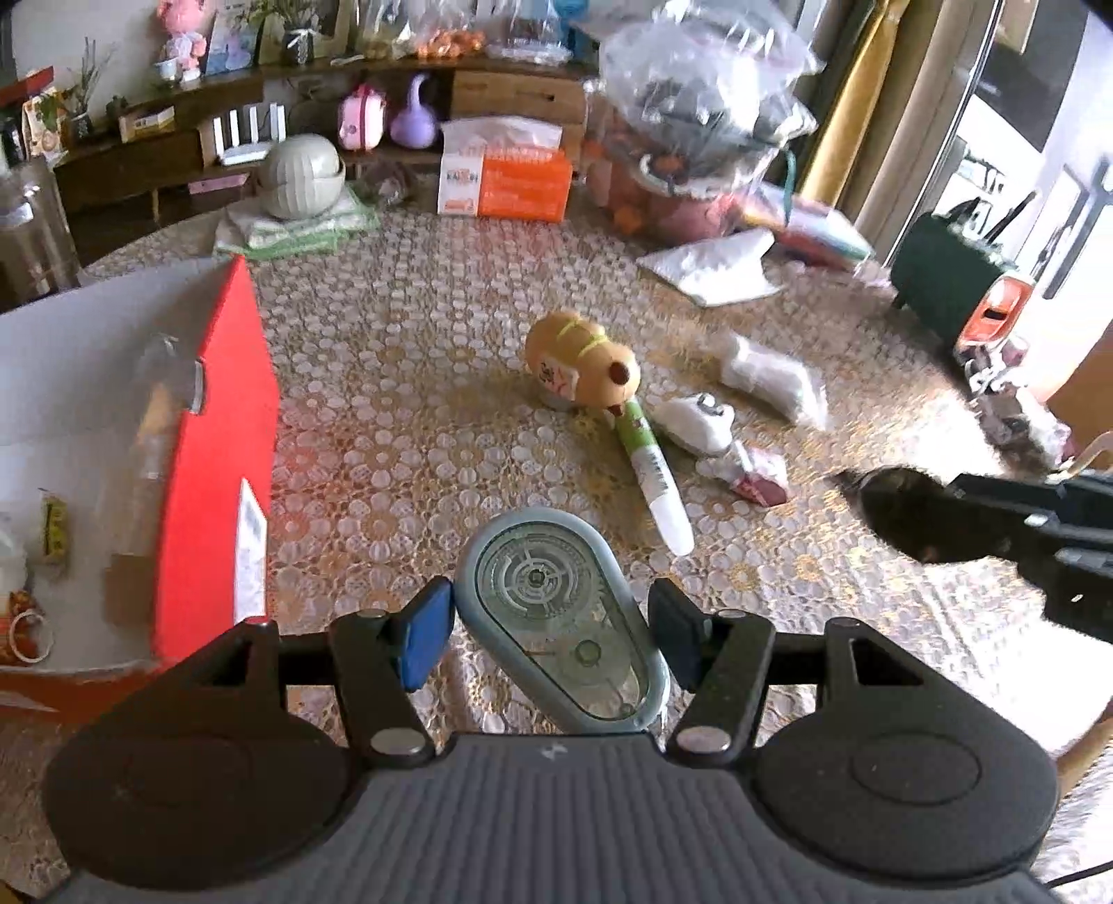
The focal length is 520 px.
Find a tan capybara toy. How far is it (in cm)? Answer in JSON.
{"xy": [577, 365], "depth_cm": 28.3}
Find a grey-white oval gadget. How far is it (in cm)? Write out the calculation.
Pixel: (542, 591)
Opposite edges: (496, 660), (631, 592)
Size in the image = √((631 - 496)² + (660 - 592)²) = 151 px
True size ≈ 4.2 cm
Depth = focal length × true size / size in the image = 520 × 4.2 / 151 = 14.5 cm
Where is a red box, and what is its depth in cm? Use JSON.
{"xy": [222, 447], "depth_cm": 18.6}
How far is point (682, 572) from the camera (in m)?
0.27
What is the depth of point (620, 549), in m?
0.28
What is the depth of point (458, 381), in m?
0.34
